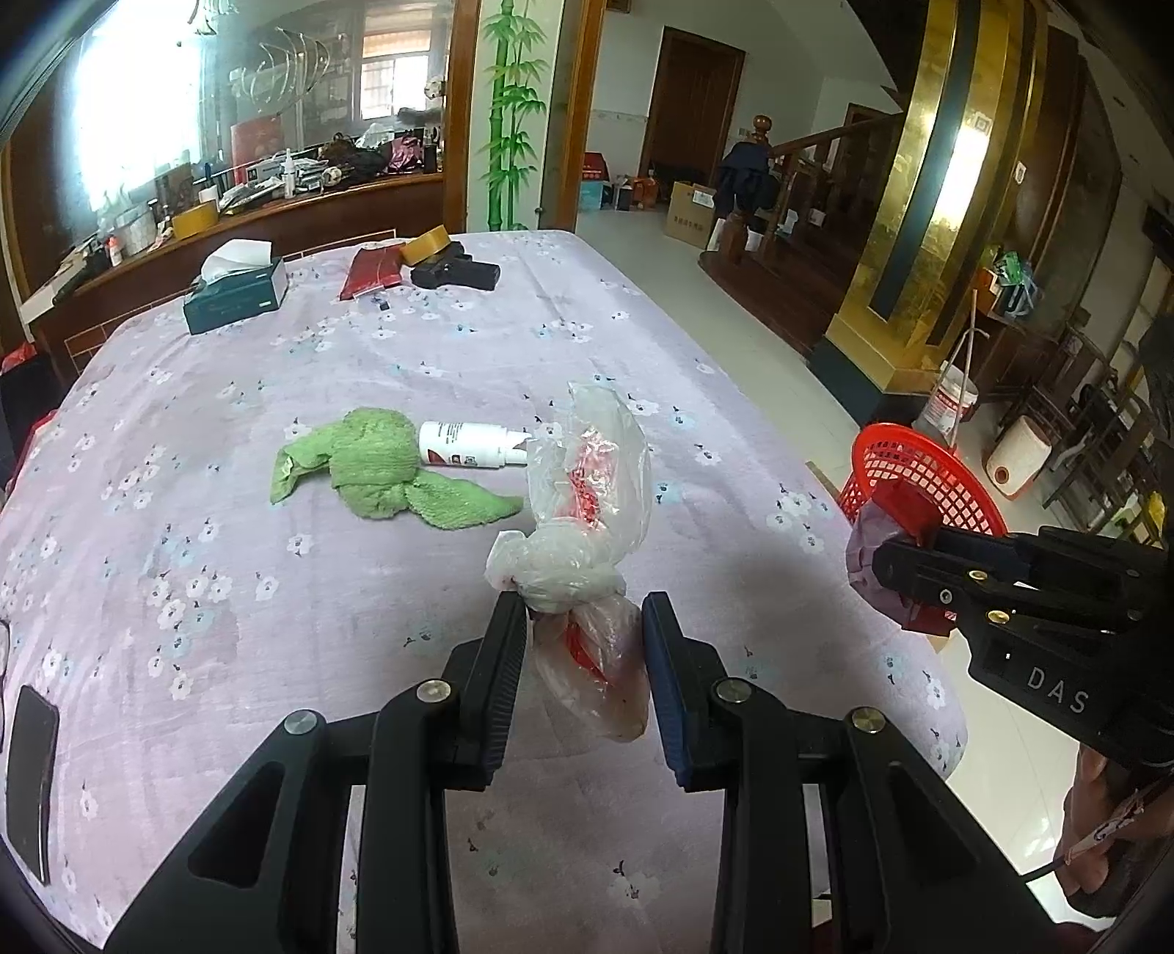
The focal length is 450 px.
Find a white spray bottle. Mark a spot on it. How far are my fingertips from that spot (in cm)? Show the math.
Where the fingertips would meet: pixel (583, 605), depth ≈ 13.1 cm
White spray bottle: pixel (469, 444), depth ≈ 29.7 cm
Forward = object depth - fingertip depth = 29.7 - 13.1 = 16.6 cm
Right of the fingertips ≈ -7.7 cm
Down from the fingertips ≈ -6.4 cm
Total distance = √(forward² + right² + down²) = √(16.6² + (-7.7)² + (-6.4)²) = 19.4 cm
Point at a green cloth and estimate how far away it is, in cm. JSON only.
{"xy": [382, 470], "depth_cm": 24.2}
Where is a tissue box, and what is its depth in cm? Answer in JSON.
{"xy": [235, 290], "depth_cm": 41.2}
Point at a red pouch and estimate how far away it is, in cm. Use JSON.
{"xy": [370, 267], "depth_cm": 51.6}
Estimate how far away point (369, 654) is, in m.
0.215
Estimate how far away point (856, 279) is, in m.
1.621
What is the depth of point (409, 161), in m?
0.707
